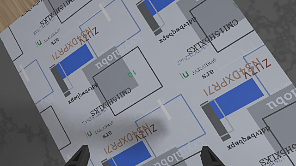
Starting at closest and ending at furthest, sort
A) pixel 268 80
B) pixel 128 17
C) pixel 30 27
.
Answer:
pixel 268 80
pixel 128 17
pixel 30 27

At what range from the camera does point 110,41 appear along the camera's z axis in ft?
0.534

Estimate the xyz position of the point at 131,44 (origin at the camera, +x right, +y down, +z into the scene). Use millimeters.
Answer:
(-15, -36, 159)

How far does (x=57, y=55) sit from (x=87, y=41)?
3.6 cm

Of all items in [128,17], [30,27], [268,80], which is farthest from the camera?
[30,27]

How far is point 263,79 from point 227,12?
0.203 ft

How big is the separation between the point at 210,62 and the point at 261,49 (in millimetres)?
40

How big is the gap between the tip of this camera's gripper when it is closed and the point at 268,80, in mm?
111

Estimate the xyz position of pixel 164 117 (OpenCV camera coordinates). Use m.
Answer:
(0.014, 0.031, 0.153)

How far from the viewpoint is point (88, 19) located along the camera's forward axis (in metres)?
0.167

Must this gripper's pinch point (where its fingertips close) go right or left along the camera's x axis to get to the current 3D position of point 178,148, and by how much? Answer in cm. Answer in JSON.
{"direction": "right", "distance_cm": 2.8}

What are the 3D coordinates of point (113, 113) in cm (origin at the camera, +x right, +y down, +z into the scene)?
(-3.2, 2.9, 16.2)

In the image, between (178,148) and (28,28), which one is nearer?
(178,148)

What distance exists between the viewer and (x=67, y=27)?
0.171 metres

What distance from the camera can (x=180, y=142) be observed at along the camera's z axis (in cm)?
15.0

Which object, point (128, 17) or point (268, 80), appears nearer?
point (268, 80)

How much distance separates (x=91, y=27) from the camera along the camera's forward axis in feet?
0.546

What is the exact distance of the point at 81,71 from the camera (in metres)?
0.169

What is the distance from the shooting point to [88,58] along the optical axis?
167 mm

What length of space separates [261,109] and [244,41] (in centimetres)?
5.6

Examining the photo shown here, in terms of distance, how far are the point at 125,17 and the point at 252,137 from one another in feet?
0.491

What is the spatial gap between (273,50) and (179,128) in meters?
0.098

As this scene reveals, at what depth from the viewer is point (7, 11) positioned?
0.616ft

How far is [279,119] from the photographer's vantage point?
13.5 cm

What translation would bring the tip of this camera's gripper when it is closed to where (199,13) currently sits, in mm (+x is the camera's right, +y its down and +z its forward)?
(45, -108, 26)
